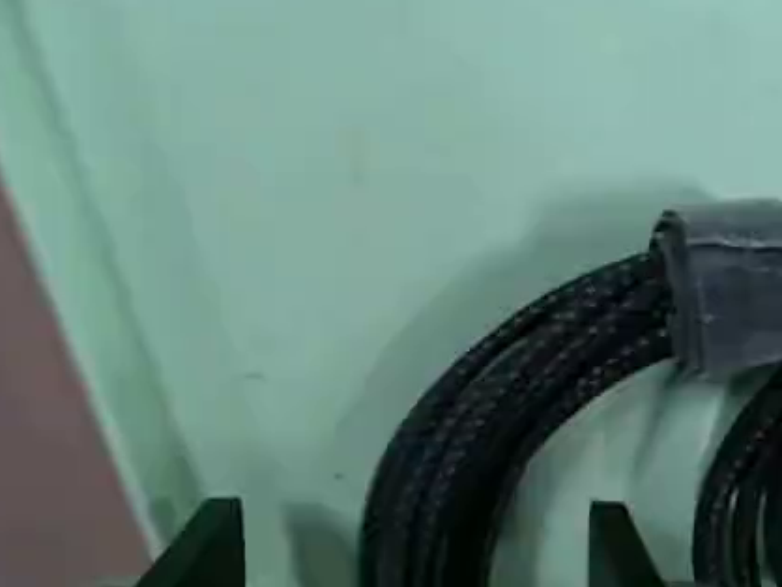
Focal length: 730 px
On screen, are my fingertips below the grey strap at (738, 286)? yes
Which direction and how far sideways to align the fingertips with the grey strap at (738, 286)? 56mm to the right
